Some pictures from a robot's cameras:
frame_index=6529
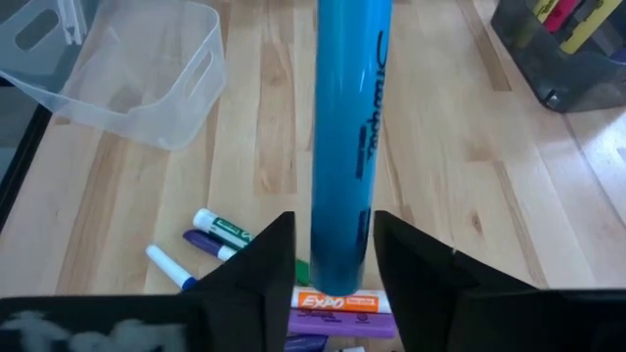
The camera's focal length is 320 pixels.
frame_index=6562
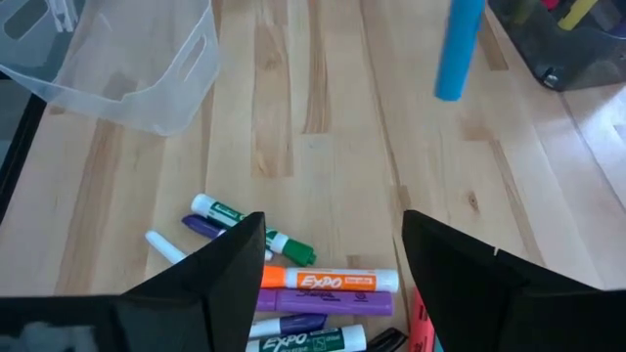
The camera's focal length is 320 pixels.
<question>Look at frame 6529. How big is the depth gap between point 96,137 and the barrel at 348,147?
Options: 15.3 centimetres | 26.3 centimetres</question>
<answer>26.3 centimetres</answer>
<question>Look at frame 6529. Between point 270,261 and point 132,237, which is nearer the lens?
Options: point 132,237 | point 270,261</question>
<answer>point 270,261</answer>
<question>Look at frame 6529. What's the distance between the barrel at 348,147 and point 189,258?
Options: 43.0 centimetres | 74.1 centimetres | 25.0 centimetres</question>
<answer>25.0 centimetres</answer>
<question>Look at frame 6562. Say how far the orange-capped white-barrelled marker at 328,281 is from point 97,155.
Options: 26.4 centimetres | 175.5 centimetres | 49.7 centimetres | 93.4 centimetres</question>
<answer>26.4 centimetres</answer>
